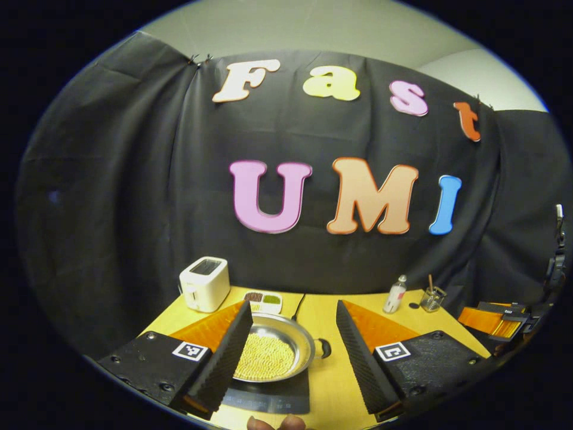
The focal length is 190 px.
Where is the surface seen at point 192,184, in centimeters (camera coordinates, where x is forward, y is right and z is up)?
(68.6, -37.5, 13.9)

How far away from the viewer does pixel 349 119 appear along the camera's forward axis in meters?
0.581

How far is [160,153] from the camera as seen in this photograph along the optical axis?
2.051ft

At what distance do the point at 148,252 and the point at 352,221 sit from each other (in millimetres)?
834

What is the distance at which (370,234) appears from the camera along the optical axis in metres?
0.655

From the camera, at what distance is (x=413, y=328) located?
0.448m

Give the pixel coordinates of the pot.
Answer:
(271, 350)

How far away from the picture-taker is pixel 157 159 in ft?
2.025

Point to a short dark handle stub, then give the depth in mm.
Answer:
[324,347], 389 mm

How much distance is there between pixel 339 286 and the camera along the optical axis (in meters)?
0.726

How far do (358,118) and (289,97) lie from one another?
27.1 cm

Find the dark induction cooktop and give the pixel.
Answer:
(271, 397)

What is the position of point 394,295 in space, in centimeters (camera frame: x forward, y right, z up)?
(55.1, 38.7, -33.3)

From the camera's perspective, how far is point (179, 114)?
653mm

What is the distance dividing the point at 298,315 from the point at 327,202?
18.48 inches

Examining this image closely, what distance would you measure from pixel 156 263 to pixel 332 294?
2.625ft

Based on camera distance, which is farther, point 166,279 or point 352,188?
point 166,279

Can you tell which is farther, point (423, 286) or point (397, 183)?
point (423, 286)

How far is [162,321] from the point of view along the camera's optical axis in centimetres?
44.6
